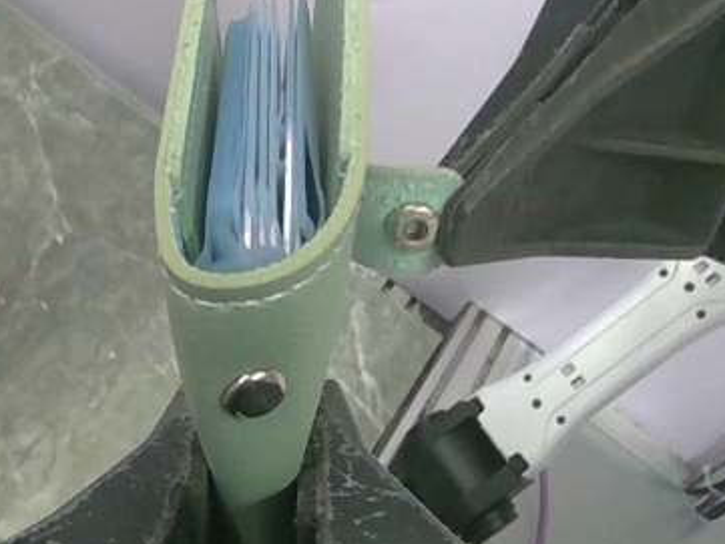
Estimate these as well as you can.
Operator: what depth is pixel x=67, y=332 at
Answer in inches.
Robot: Roughly 26.1 in.
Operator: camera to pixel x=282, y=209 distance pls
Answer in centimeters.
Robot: The depth is 9.1 cm.
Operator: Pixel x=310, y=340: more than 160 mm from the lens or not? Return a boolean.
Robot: false
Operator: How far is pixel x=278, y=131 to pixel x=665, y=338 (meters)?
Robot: Approximately 0.496 m.
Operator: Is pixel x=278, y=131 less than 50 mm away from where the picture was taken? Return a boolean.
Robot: false
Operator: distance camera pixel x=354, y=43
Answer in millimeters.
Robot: Roughly 98 mm from the viewpoint.
